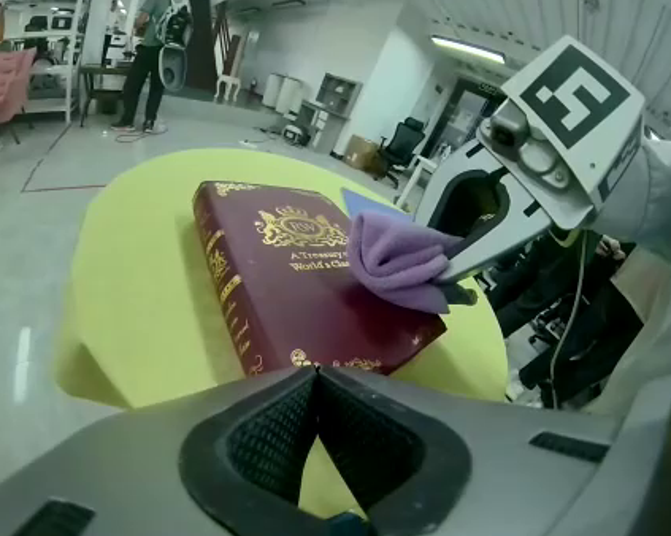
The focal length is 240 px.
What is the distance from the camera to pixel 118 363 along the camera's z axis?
0.353 feet

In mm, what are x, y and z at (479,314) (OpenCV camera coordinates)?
(235, 78, 364)

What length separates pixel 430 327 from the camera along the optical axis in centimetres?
19.0

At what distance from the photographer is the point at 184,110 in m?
2.926

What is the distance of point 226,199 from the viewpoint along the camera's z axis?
203 mm

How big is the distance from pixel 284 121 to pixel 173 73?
2.715 meters

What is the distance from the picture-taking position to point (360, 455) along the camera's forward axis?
80mm

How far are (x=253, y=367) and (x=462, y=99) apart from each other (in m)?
6.446

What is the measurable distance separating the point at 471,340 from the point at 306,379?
0.280 meters

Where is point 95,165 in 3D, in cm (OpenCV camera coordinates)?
(-193.4, -80.6, 128.9)

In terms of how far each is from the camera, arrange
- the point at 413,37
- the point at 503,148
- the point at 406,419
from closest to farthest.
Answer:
the point at 406,419, the point at 503,148, the point at 413,37

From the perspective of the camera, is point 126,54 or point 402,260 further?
point 126,54

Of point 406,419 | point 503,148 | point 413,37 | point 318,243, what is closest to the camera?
point 406,419

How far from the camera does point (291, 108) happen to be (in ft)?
14.199

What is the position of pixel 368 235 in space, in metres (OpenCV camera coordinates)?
(0.024, -0.023, 0.167)

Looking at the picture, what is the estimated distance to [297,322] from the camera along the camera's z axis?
5.47 inches

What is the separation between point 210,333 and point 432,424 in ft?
0.492

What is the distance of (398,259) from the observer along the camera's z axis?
0.559 feet

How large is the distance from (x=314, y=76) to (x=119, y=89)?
344.6 cm

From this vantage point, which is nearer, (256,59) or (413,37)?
(413,37)

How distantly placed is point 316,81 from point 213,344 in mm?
5246

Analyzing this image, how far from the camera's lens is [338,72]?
3.605 meters
